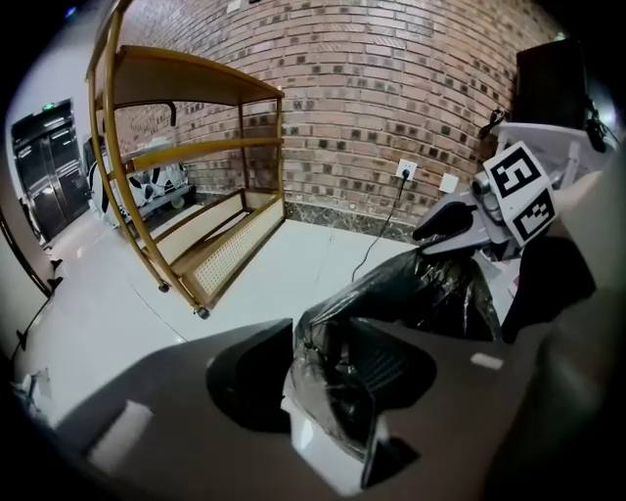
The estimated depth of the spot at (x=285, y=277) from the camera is 54.9cm.
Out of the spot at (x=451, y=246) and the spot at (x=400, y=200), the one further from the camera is the spot at (x=400, y=200).
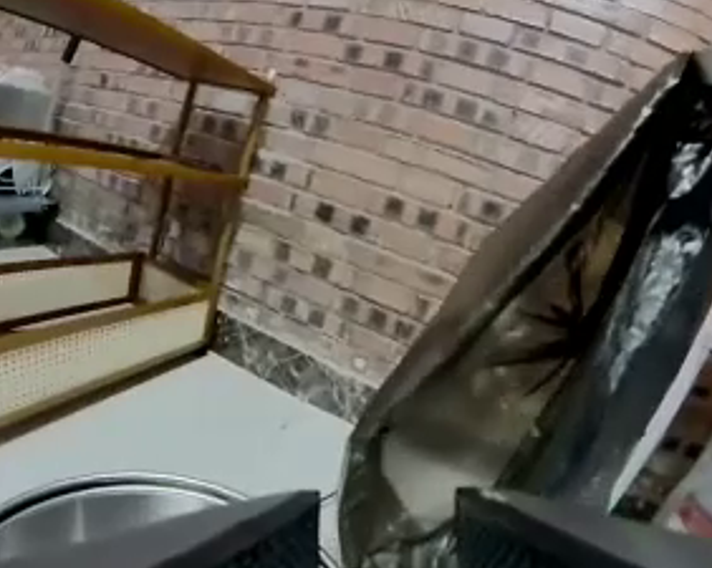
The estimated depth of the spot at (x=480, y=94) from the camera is 70.1cm.
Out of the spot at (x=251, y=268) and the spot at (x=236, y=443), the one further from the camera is the spot at (x=251, y=268).
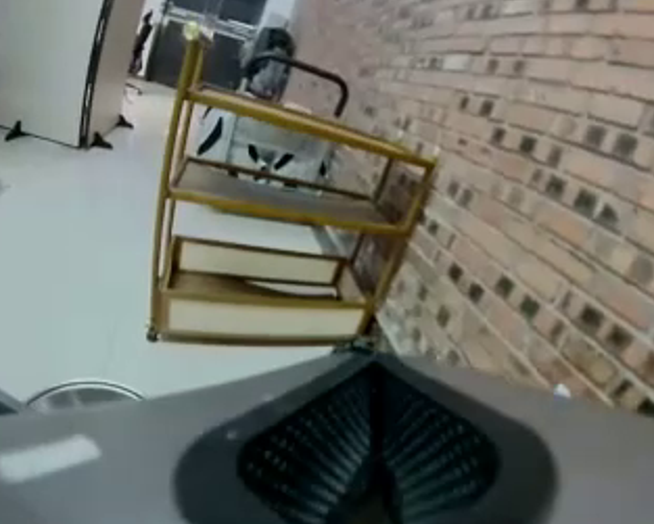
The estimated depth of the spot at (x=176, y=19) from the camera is 387.5cm.
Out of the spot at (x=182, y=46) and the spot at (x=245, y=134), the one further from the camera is the spot at (x=182, y=46).
